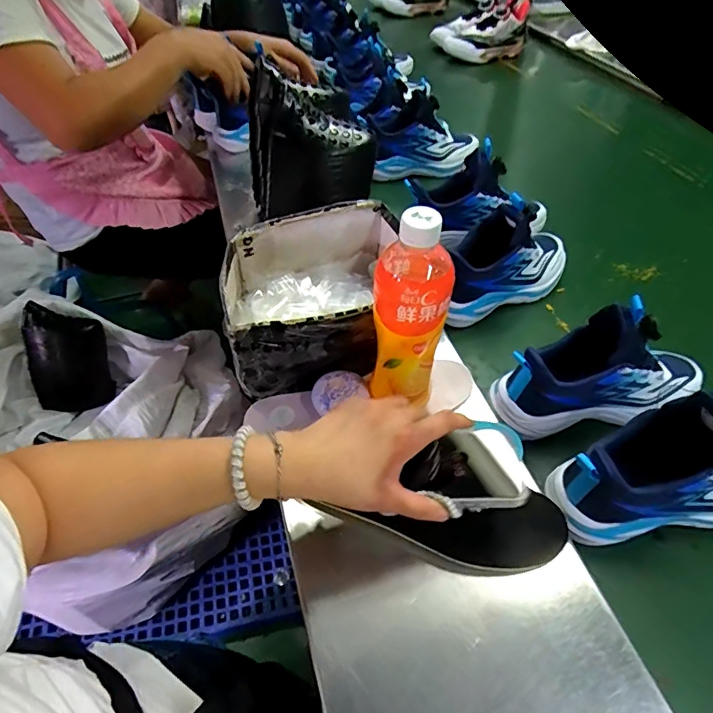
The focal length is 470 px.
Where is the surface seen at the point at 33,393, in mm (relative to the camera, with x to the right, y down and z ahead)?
(-696, 81, 983)

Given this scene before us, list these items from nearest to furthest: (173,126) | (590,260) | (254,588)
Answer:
(590,260) → (254,588) → (173,126)

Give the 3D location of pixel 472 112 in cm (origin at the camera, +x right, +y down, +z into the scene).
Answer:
(25.2, -53.6, 105.3)

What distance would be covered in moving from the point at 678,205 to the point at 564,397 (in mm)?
677

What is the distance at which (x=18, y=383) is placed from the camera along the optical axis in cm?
96.8

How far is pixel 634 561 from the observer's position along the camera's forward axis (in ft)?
1.436

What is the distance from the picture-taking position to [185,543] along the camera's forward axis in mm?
858

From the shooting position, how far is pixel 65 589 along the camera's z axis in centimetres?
78.2

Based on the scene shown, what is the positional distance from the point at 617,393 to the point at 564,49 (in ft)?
3.947

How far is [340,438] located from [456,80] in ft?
3.832

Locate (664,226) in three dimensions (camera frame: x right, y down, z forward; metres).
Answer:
(0.573, -0.242, 0.908)

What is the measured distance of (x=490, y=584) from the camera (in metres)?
0.393

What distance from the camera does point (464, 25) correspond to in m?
1.246

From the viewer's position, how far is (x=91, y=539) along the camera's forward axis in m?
0.319

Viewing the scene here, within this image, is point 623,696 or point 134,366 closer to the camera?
point 623,696

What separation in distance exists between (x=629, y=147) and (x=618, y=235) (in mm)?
201

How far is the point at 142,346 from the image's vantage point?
98.2cm

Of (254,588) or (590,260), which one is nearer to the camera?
(590,260)

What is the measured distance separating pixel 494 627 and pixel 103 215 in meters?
0.918

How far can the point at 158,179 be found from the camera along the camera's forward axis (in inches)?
42.00

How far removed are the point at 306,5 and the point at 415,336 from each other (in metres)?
1.340

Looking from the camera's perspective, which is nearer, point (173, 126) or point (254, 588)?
point (254, 588)

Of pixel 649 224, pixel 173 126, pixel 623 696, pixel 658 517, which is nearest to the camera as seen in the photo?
pixel 623 696
